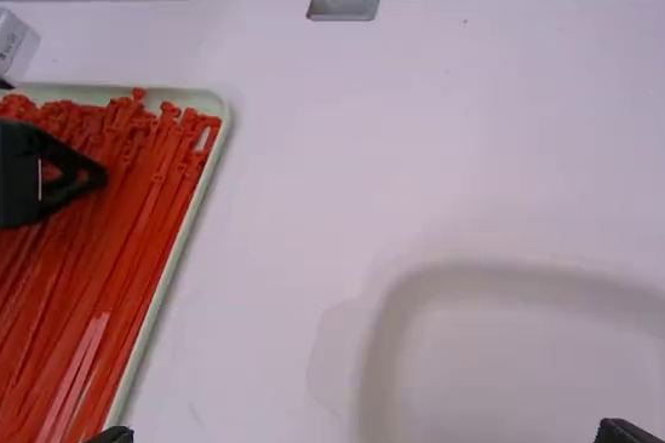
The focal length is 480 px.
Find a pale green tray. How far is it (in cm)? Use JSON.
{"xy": [208, 162], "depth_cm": 36.8}
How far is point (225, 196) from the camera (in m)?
0.37
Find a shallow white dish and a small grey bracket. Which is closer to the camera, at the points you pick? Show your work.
Shallow white dish: at (544, 381), depth: about 27.2 cm
Small grey bracket: at (343, 6), depth: about 43.0 cm
Comparison: 27.2 < 43.0
Closer: shallow white dish
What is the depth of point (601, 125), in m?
0.33
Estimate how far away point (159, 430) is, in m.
0.30
